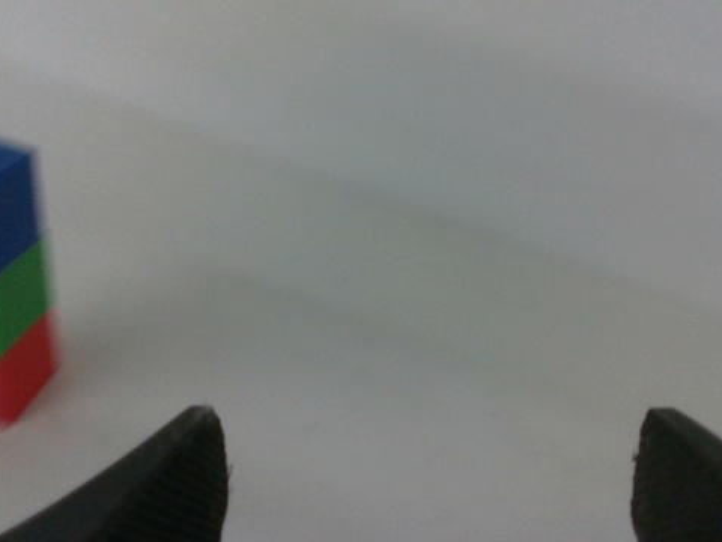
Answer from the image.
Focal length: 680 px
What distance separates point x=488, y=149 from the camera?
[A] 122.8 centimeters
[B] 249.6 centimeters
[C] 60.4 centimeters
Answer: C
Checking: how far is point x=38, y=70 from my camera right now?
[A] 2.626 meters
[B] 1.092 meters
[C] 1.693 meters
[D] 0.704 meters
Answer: D
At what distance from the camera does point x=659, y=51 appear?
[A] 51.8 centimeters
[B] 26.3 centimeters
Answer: A
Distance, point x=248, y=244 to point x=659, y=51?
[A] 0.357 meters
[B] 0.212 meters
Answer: A
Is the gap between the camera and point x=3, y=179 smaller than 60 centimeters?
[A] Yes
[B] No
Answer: A
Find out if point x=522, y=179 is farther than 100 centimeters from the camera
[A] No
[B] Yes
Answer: A
